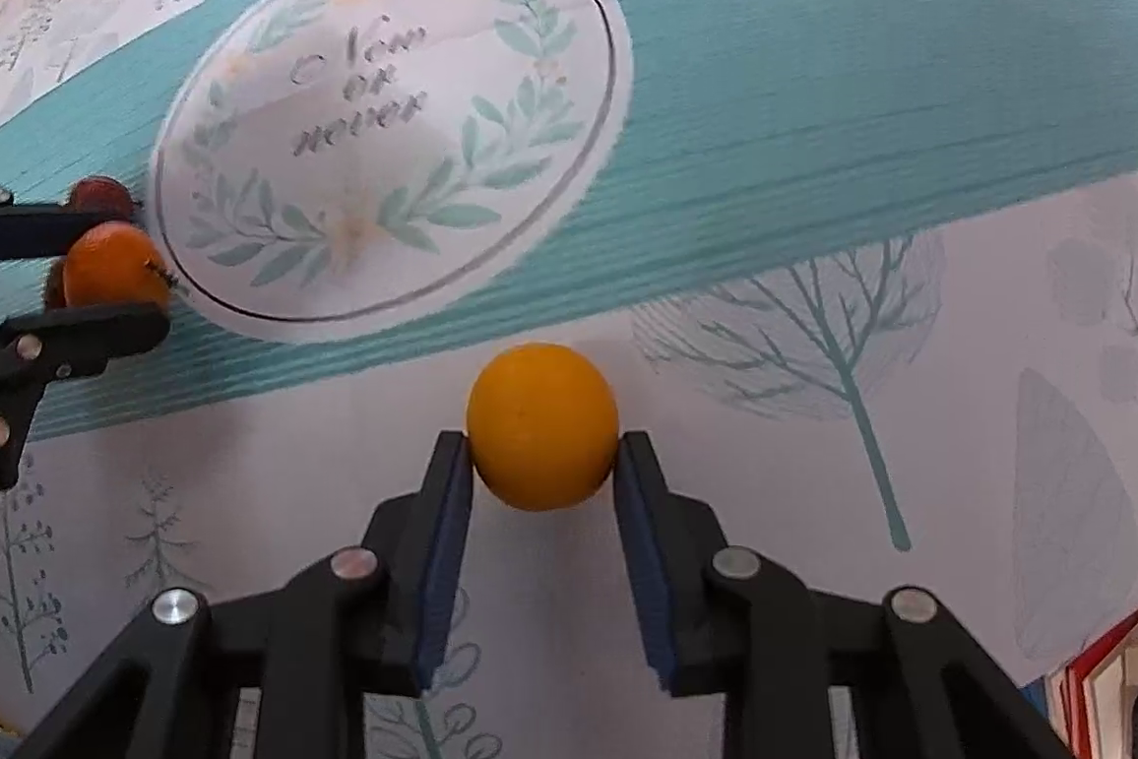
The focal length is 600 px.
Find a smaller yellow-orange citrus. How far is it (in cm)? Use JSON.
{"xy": [541, 411], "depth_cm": 11.4}
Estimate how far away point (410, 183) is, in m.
0.191
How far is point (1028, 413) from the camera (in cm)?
13.0
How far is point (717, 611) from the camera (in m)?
0.073
